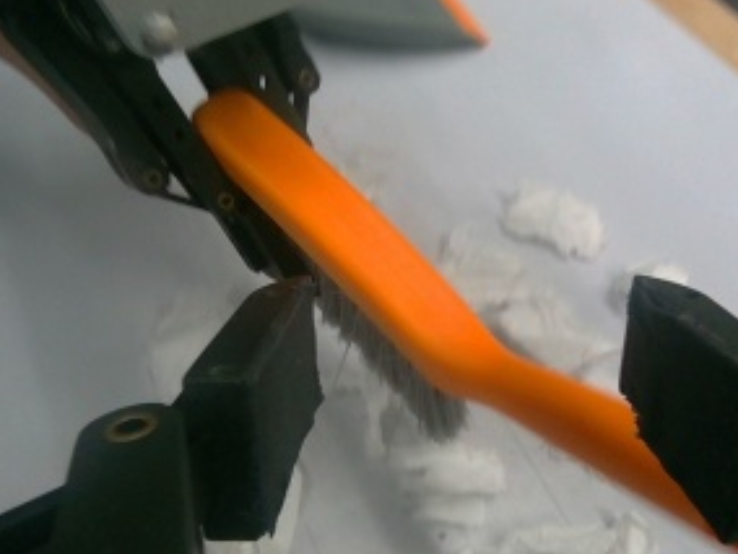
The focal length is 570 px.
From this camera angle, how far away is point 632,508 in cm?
21.5

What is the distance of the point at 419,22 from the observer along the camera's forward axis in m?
0.397

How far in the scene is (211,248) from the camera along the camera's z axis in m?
0.284

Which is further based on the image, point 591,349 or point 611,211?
point 611,211

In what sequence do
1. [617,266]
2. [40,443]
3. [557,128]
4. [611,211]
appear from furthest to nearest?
[557,128]
[611,211]
[617,266]
[40,443]

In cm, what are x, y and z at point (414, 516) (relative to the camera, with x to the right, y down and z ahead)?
(1.8, 9.1, 21.2)

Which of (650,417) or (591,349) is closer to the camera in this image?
(650,417)

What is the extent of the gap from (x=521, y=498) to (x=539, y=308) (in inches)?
3.38

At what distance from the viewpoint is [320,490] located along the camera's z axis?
0.218 meters

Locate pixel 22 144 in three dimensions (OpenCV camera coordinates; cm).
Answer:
(-18.4, -7.1, 31.8)

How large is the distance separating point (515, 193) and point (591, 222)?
0.043 m

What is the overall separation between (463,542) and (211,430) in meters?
0.165

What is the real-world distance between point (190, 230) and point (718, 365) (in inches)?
10.21

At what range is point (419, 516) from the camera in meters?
0.212

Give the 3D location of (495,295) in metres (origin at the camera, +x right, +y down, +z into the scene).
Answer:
(0.060, 0.009, 0.263)

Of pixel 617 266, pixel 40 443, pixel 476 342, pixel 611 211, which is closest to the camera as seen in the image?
pixel 476 342

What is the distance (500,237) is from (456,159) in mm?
60

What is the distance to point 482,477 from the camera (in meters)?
0.216

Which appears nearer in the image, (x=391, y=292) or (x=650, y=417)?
(x=650, y=417)

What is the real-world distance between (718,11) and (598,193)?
27.8cm

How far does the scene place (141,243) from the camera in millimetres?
285

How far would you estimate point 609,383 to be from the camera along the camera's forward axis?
23.6 centimetres

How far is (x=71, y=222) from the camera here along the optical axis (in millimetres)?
291
